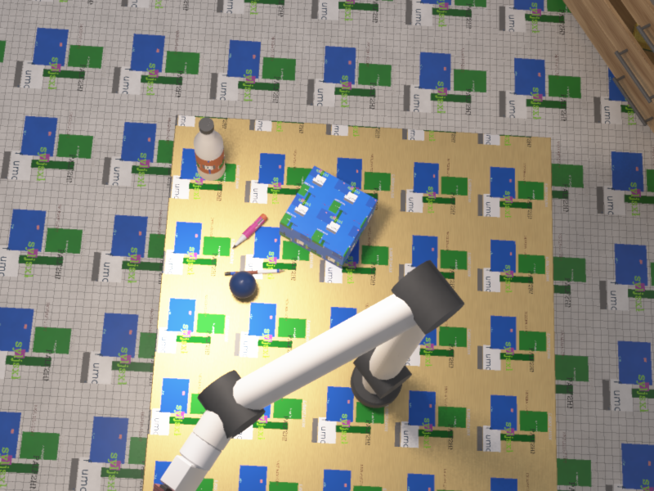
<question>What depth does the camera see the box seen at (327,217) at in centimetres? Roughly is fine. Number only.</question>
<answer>238</answer>
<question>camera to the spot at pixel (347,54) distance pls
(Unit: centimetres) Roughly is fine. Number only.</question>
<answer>334</answer>
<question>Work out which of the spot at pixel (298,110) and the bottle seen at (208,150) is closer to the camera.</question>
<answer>bottle seen at (208,150)</answer>
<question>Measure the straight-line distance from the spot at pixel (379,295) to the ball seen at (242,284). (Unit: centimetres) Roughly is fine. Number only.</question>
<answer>29</answer>
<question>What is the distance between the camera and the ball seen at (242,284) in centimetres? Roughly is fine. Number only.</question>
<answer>235</answer>
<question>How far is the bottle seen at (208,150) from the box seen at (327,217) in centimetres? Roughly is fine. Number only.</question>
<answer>28</answer>
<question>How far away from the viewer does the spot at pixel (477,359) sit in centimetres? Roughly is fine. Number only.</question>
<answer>239</answer>
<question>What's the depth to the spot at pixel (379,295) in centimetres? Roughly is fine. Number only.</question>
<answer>242</answer>
